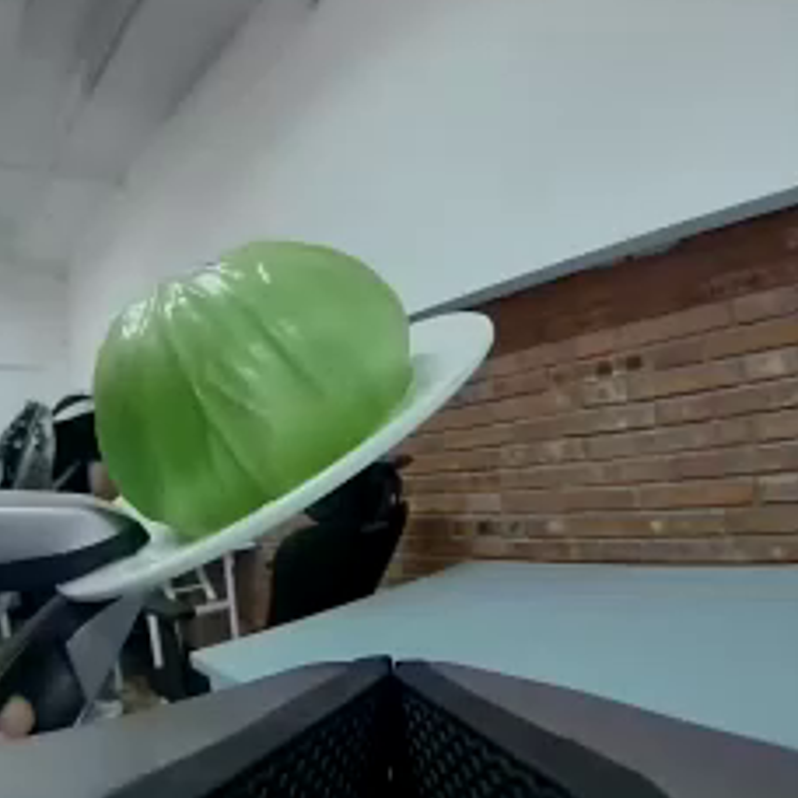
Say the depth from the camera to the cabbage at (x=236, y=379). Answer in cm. I'd estimate 10.7cm.
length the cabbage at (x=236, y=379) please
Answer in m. Probably 0.080m.
